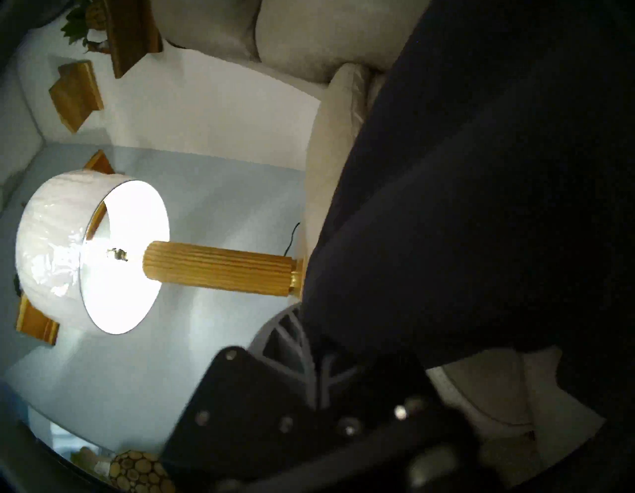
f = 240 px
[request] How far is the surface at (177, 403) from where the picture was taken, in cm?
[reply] Somewhere near 78.1 cm.
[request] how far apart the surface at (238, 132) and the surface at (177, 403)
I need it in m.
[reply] Roughly 1.260 m.
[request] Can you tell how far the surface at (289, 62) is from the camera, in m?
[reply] The depth is 0.447 m.
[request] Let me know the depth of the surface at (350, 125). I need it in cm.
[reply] Roughly 27.1 cm from the viewpoint.
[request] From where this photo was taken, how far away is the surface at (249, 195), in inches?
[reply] Approximately 50.6 in.
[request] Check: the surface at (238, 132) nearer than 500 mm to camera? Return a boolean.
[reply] False
